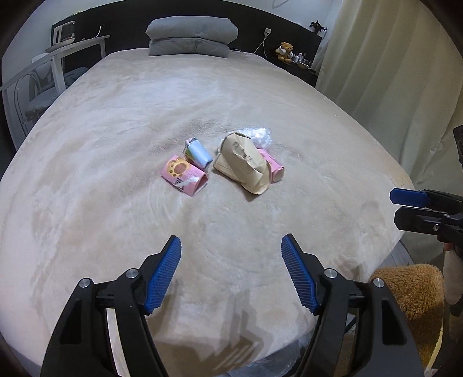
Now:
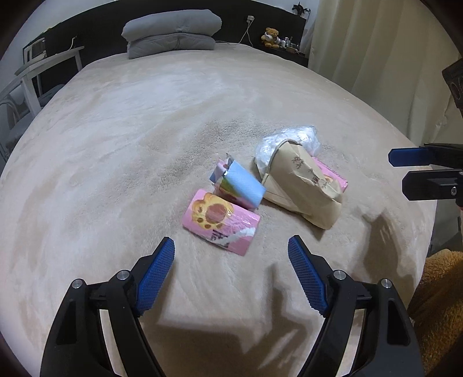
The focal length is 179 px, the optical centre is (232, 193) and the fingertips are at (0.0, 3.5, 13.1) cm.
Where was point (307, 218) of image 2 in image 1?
[243, 185]
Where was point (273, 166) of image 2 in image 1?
[223, 148]
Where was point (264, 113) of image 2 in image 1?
[239, 117]
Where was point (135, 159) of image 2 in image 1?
[142, 135]
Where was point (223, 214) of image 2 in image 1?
[184, 169]
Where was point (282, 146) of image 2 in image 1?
[230, 135]
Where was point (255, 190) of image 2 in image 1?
[203, 156]
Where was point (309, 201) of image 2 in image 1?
[242, 171]
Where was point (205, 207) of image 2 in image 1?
[175, 164]
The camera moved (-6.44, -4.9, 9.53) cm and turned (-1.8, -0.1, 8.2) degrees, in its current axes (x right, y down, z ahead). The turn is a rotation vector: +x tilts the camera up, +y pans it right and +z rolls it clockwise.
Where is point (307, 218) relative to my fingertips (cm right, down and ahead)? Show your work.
Same point in image 1: (243, 185)
Lens distortion: too large to triangulate
Depth ≈ 16.8 cm
Right of the camera ≈ 7.6 cm
Down from the camera ≈ 2.5 cm
Offset = (right, down, depth) − fingertips = (7.6, 2.5, 16.8) − (0.0, 3.5, 13.1) = (7.6, -1.0, 3.7) cm
Between the fingers? no
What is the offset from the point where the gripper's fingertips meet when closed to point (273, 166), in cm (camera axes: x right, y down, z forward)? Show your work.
Same point in image 1: (223, 148)
Lens distortion: small
Without the rotation = (223, 148) rotated by (1.8, 0.1, -8.2) degrees = (216, 144)
Disparity in x = 216 − 273 = -57 px
Pixels from centre = 216 − 232 = -16 px
Depth = (focal length × move right − pixels from centre × move ahead) / disparity = (179 × (-6.44) − (-16) × 9.53) / (-57) = (-1152.76 − (-152.48)) / (-57) = -1000.28 / (-57) = 17.5 cm
Right of the camera = (x − centre x) × depth / focal length = (273 − 232) × 17.5 / 179 = 4.0 cm
Down from the camera = (y − centre y) × depth / focal length = (166 − 193) × 17.5 / 179 = -2.6 cm
Offset = (right, down, depth) − fingertips = (4.0, -2.6, 17.5) − (0.0, 3.5, 13.1) = (4.0, -6.1, 4.4) cm
Between the fingers? no
